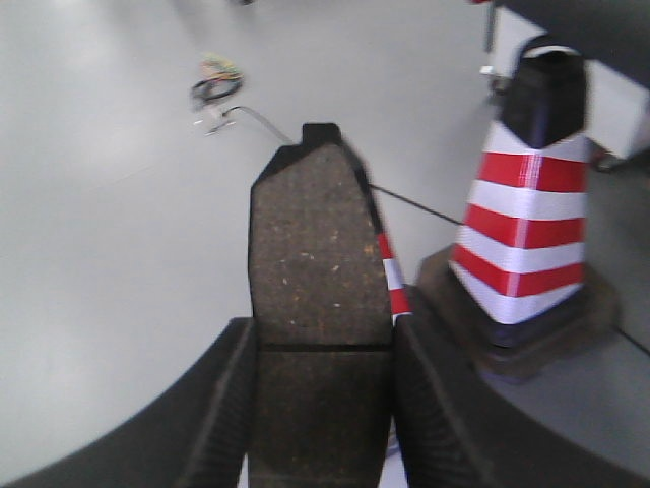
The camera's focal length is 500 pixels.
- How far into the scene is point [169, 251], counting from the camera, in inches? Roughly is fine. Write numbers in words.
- Sixty inches.
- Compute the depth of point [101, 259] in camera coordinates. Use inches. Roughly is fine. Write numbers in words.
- Sixty inches.
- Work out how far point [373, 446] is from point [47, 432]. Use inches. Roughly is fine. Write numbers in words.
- Fifty-two inches.
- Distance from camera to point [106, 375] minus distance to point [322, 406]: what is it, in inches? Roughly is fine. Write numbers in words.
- Forty-five inches.
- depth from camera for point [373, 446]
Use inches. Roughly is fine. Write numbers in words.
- Five inches.
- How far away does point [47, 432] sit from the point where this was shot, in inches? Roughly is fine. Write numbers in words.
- Forty-seven inches.
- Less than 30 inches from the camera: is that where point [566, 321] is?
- Nope.
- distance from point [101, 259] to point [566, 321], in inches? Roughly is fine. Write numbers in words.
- Fifty inches.
